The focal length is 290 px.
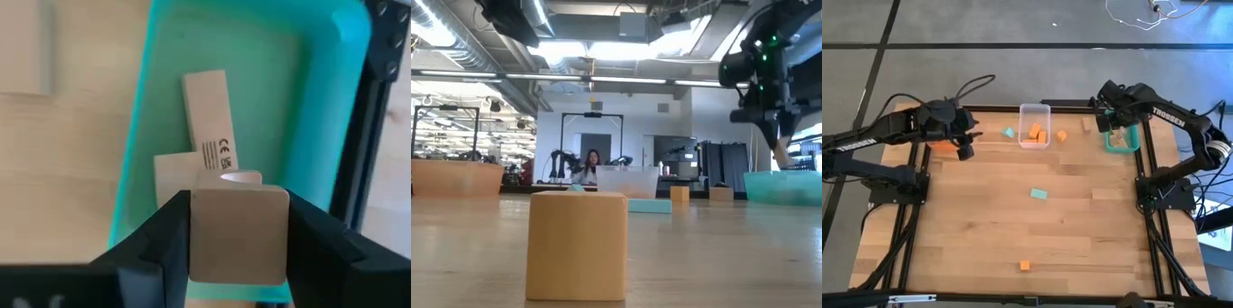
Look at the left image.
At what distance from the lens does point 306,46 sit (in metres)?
0.232

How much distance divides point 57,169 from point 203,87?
119 millimetres

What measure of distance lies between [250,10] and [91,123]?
145 mm

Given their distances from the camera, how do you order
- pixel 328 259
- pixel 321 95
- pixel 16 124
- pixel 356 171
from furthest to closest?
pixel 356 171, pixel 321 95, pixel 16 124, pixel 328 259

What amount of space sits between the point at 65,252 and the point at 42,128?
9.3 cm

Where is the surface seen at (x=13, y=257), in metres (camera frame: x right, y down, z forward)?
(-0.139, 0.075, 0.208)

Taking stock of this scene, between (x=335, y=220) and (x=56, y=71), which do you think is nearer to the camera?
(x=335, y=220)

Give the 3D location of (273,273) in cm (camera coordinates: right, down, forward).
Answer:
(2.0, 3.5, 8.7)

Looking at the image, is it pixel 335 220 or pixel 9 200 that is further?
pixel 9 200

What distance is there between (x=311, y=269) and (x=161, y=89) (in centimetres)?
17.5

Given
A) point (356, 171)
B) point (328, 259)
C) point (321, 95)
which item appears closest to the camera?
point (328, 259)

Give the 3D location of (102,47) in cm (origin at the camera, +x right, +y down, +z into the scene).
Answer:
(-7.2, -7.5, 20.5)

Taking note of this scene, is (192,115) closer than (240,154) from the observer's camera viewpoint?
Yes

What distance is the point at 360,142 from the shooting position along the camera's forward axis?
0.243 meters

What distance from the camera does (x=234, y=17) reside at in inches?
8.69

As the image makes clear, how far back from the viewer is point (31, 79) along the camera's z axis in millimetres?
195

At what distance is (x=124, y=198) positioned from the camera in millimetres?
221

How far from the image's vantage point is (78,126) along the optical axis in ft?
0.682

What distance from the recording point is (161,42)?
0.213 m

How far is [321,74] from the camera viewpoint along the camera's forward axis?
0.729ft

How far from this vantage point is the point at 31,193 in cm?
20.6

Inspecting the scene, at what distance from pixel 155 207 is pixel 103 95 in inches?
3.57

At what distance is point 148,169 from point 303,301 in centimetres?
16.3
